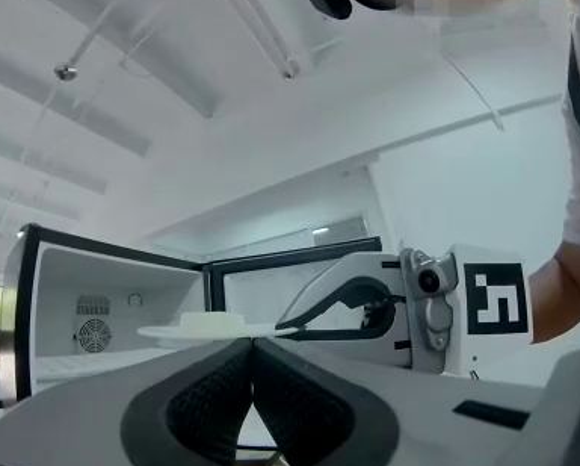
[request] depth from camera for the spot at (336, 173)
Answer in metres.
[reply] 2.62
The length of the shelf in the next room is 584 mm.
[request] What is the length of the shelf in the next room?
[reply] The shelf in the next room is 584 mm long.
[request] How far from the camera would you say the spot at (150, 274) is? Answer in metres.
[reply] 0.53
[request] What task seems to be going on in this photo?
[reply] A plate is being held by grippers in front of an open appliance, seemingly to put it in or take it out.
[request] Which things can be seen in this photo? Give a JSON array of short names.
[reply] ["open fridge-like appliance", "plate", "gripper jaws", "second gripper", "black and white square marker", "person's arm", "ceiling", "wall"]
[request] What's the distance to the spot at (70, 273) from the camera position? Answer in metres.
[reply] 0.39
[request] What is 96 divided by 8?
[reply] It is 12
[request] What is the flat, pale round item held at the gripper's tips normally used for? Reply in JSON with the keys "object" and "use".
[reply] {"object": "plate", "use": "holding or serving food"}
